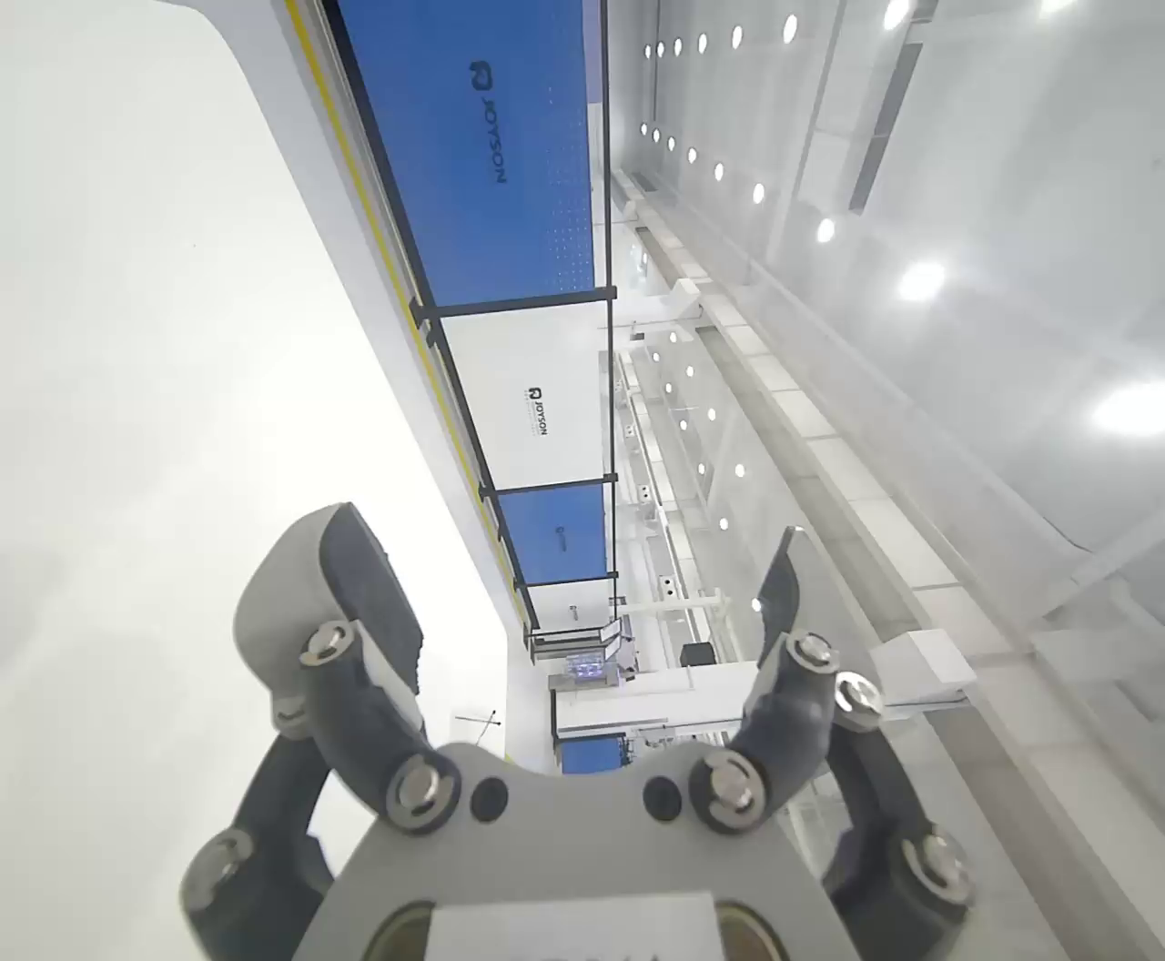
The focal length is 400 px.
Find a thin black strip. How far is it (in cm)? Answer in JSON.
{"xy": [596, 295], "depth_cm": 216.7}
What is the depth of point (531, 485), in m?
2.964
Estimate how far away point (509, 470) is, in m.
2.873
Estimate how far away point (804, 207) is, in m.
5.079
